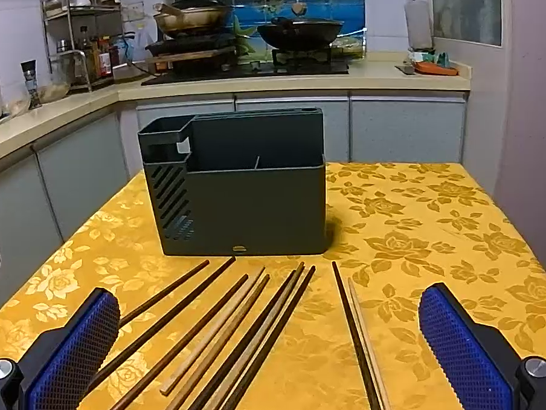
Operator: How wide is the dark utensil holder, so I know how far to open the claw?
[A] 22.4 inches [B] 4.5 inches [C] 13.2 inches [D] 7.7 inches
Robot: D
Operator: camera to the dark utensil holder distance pls
[A] 22.7 inches [B] 15.5 inches
Robot: B
